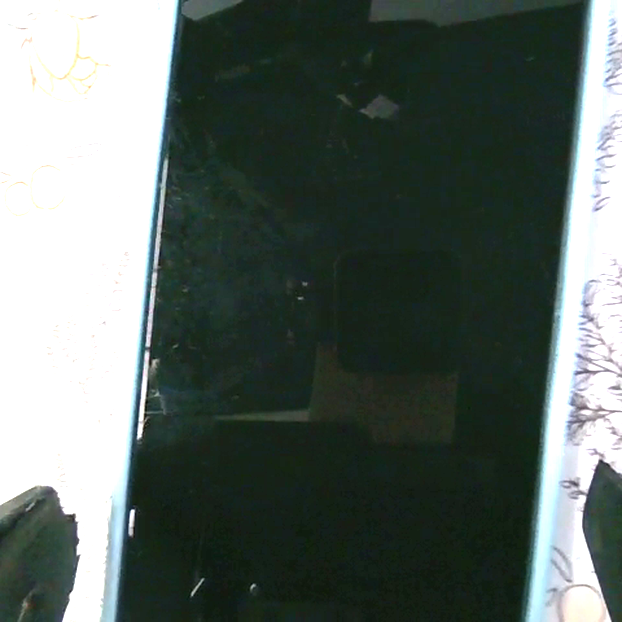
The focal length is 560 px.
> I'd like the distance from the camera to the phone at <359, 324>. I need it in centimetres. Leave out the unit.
10.3
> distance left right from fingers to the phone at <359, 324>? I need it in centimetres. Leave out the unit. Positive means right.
0.3
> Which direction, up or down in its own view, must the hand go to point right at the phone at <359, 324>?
up
